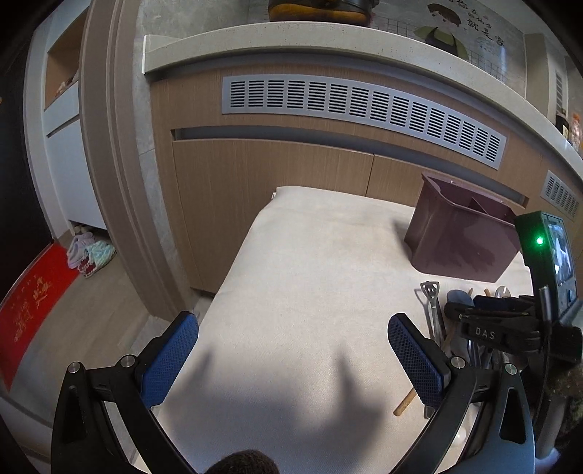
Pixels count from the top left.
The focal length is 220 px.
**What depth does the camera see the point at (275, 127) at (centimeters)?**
Estimated at 38.1 cm.

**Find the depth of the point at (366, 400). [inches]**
Roughly 5.4 in from the viewpoint.

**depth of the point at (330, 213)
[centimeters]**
Roughly 35.2 cm.

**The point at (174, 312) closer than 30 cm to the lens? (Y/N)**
N

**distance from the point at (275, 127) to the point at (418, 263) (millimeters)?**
Roughly 338 mm.

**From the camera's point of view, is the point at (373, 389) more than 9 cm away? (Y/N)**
Y

